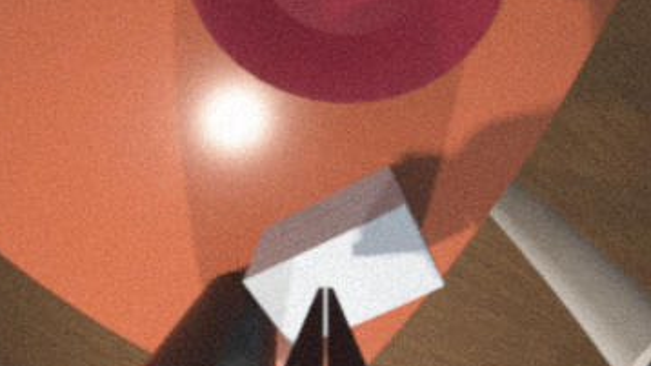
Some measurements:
the cup L/R of the fingertips: left
gripper-frame up/down to the cup: 4 cm down
the surface at (246, 208) horizontal side vs hand: left
fingertip-to-block at (344, 255) lateral offset: 1 cm right
the block at (344, 255) ahead of fingertips along the gripper's axis: 3 cm
